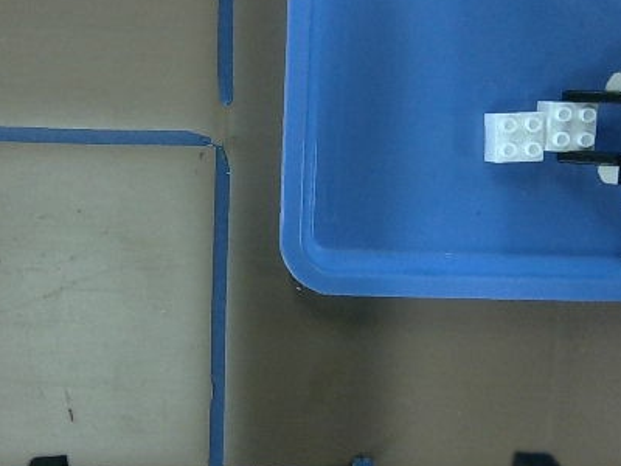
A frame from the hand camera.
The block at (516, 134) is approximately 4 centimetres in width.
